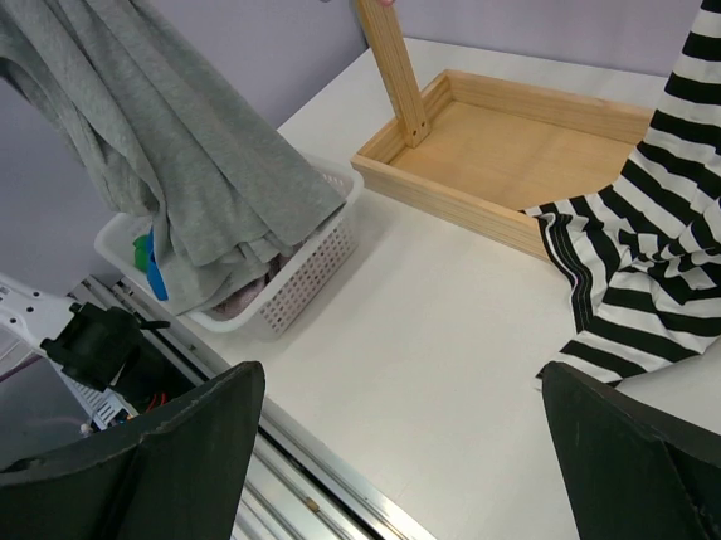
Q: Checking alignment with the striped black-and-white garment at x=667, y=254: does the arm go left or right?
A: Right
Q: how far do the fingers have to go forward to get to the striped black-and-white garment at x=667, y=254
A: 0.216m
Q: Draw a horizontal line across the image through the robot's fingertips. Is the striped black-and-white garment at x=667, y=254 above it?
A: Yes
